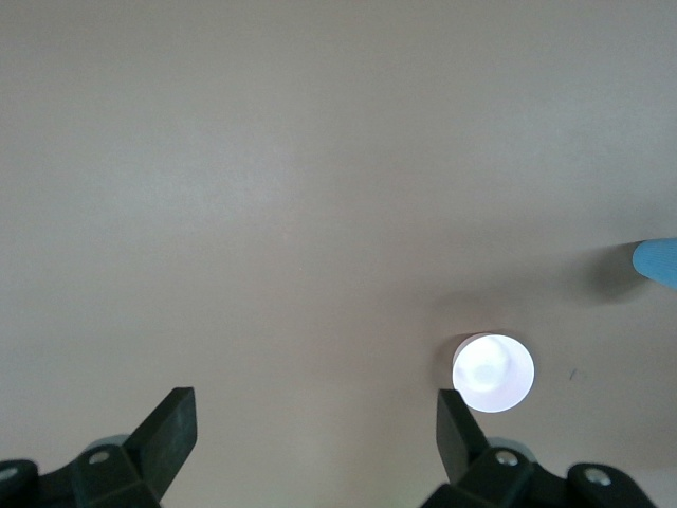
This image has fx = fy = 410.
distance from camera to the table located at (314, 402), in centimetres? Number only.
65.4
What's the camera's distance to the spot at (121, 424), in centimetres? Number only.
66.5
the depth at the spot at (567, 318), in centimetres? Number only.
62.8
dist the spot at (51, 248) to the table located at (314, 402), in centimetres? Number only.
47.4
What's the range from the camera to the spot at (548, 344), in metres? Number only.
0.634
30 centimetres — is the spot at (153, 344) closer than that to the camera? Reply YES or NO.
NO
